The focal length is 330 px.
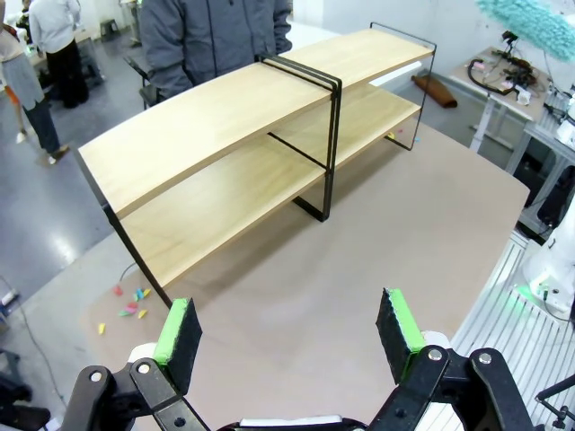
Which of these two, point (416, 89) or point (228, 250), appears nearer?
point (228, 250)

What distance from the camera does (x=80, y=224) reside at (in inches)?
71.33

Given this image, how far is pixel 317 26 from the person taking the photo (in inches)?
88.34

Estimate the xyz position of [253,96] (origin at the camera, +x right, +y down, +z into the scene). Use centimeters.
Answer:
(-5.6, -20.5, 51.4)

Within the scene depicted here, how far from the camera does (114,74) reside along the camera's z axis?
326.1 cm

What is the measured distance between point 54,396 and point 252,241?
1.349 metres

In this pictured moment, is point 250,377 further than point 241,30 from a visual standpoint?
No

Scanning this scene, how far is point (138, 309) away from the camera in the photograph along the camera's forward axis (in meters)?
0.633

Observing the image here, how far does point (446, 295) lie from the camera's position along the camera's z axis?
644 millimetres

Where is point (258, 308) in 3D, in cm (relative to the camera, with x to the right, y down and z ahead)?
(-5.9, 17.8, 64.0)

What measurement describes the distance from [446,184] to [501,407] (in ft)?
2.974

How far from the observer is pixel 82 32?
8.350 ft

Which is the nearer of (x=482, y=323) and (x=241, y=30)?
(x=482, y=323)

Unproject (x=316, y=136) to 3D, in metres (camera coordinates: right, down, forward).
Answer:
(0.068, -0.197, 0.743)

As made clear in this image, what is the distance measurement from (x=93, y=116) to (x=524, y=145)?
137.06 inches

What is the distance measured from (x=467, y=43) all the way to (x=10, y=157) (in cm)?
477.3

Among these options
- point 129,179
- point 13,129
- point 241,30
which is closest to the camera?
point 129,179

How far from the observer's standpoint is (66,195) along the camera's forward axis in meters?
1.991

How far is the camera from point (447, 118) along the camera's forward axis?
8.858 feet

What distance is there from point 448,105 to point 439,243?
105.46 inches

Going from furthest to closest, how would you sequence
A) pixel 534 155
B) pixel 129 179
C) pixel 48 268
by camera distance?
pixel 534 155 → pixel 48 268 → pixel 129 179

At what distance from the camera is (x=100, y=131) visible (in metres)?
2.472

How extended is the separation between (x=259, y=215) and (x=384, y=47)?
20.21 inches
